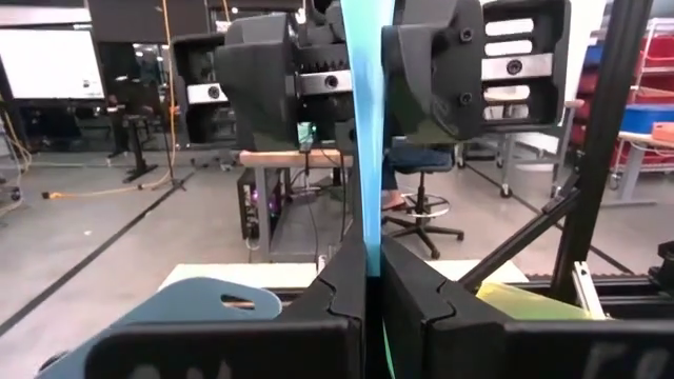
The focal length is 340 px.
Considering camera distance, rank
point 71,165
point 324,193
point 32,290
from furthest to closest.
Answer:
point 71,165
point 324,193
point 32,290

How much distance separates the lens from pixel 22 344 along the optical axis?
1.588 meters

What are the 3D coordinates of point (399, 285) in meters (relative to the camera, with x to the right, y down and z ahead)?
(0.013, 0.020, 0.075)

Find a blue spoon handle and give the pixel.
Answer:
[363,126]

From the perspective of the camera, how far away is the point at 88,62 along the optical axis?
4.038 m

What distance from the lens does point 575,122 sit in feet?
12.372

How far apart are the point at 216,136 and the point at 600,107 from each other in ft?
1.800

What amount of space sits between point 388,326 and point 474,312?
33 millimetres

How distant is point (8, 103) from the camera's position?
156.96 inches

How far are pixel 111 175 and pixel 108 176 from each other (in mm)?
45

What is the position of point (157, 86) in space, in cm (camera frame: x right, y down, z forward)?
(-179.4, -103.8, 331.5)

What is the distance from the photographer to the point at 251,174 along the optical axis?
8.547ft

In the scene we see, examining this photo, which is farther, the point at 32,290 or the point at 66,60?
the point at 66,60

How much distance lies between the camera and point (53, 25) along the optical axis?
3890mm

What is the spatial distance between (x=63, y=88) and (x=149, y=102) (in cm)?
166.4

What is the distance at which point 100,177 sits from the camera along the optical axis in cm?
391.5

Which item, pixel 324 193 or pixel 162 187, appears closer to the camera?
pixel 324 193

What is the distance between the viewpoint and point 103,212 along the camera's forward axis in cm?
304.1
